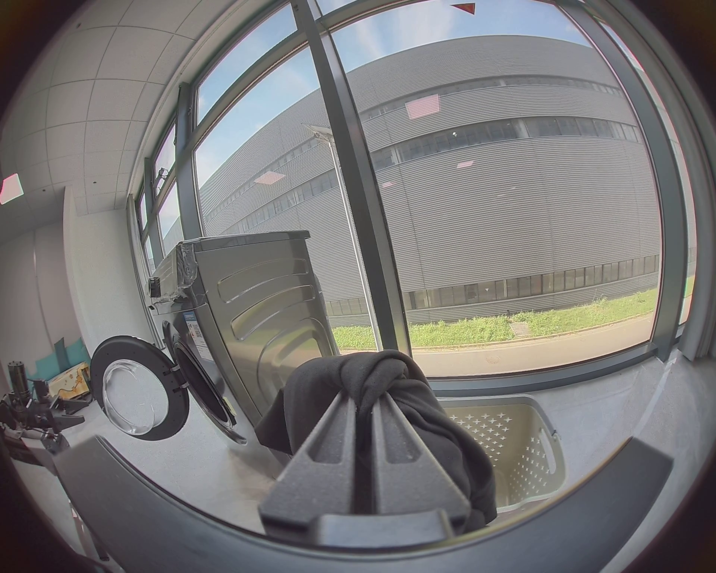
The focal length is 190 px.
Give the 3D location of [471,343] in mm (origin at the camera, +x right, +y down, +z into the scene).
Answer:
(472, 242, 722)

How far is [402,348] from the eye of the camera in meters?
0.764

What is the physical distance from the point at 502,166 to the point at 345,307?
86.2 centimetres

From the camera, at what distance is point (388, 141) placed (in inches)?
23.61

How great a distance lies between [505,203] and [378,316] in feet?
2.002

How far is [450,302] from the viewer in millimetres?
709

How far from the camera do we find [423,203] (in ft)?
2.070

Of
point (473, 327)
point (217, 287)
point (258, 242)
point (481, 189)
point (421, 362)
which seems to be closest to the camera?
point (217, 287)

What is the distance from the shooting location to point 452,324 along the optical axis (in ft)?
2.412

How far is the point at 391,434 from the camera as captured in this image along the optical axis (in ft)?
0.191

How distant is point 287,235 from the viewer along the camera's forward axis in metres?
0.534

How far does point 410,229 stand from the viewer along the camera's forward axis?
68.3cm

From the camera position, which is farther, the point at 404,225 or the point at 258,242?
the point at 404,225

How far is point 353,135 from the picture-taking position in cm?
58.5

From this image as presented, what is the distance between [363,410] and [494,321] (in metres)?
0.792

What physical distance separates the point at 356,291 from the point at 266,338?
1.628 ft

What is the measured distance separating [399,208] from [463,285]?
0.371 m

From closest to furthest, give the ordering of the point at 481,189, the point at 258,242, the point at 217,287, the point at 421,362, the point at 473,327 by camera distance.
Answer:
the point at 217,287
the point at 258,242
the point at 481,189
the point at 473,327
the point at 421,362

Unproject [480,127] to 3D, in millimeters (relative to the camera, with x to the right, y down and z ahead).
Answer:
(420, -546, 481)

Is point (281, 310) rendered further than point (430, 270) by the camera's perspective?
No

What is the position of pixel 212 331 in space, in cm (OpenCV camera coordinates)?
(-27.6, 8.7, 30.7)

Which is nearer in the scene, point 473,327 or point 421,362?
point 473,327

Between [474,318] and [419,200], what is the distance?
498 mm
